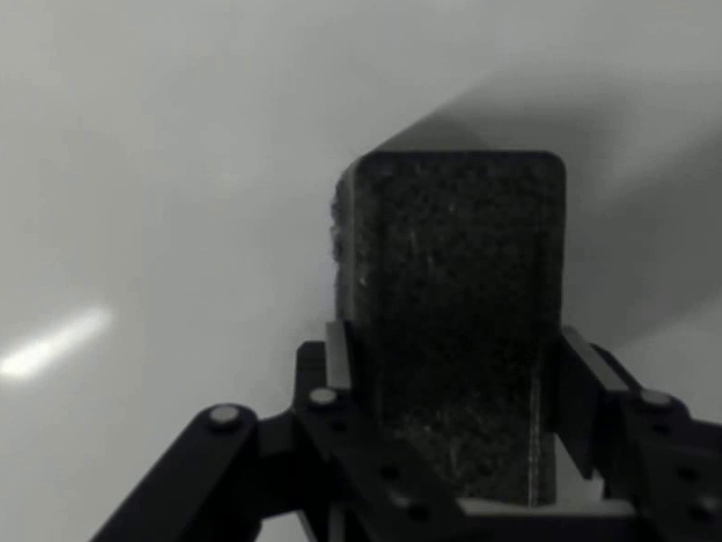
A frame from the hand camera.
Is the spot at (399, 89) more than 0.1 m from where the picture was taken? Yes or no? Yes
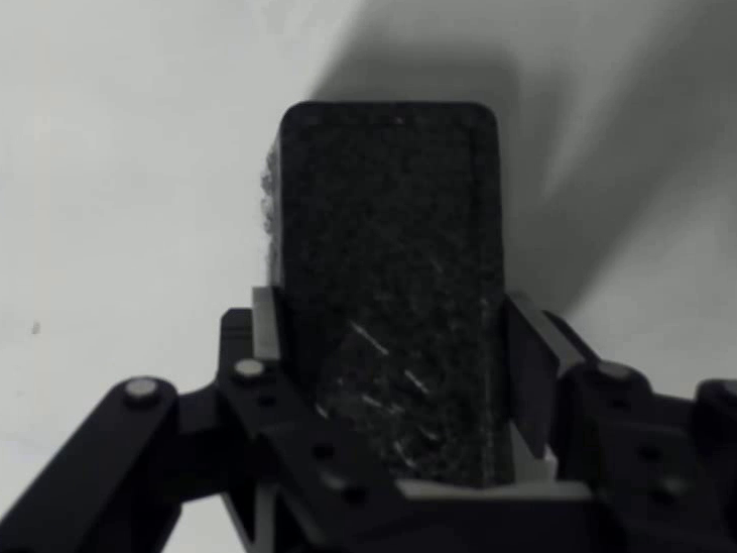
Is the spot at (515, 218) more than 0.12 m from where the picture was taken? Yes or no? Yes
